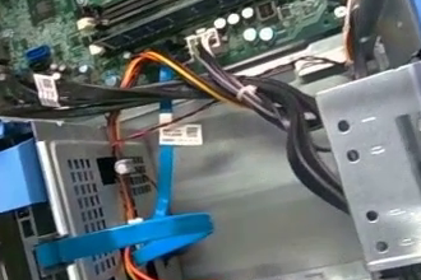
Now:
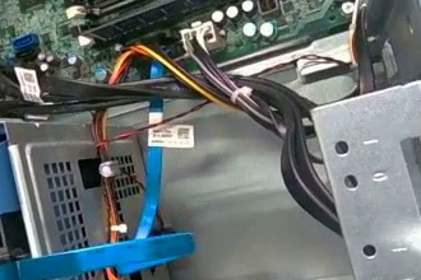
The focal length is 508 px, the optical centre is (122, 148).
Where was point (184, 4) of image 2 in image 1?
[188, 13]
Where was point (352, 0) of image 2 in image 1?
[344, 4]
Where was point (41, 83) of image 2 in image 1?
[59, 88]
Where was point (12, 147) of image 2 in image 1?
[39, 143]
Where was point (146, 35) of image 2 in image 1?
[153, 42]
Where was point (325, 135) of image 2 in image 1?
[329, 115]
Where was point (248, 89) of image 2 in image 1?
[252, 87]
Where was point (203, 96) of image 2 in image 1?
[211, 95]
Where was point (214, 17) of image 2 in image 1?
[217, 24]
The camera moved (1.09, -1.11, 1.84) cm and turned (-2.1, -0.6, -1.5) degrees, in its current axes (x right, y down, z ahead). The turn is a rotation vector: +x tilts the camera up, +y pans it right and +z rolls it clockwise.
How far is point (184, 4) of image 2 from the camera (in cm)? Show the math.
In image 1: (188, 13)
Lens distortion: small
With the camera's turn undone = (188, 13) rotated by (2.1, 0.6, 1.5) degrees = (198, -5)
Disparity in x = 198 - 184 = 14 px
Pixels from centre = 198 - 122 = 76 px
Depth = (focal length * move right - pixels from centre * move ahead) / disparity = (508 * 1.09 - 76 * 1.84) / 14 = (553.72 - 139.84) / 14 = 413.88 / 14 = 29.6 cm
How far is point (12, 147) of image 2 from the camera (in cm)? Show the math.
In image 1: (39, 143)
Lens distortion: small
With the camera's turn undone = (39, 143) rotated by (2.1, 0.6, 1.5) degrees = (45, 122)
Disparity in x = 45 - 12 = 33 px
Pixels from centre = 45 - 122 = -77 px
Depth = (focal length * move right - pixels from centre * move ahead) / disparity = (508 * 1.09 - (-77) * 1.84) / 33 = (553.72 - (-141.68)) / 33 = 695.4 / 33 = 21.1 cm
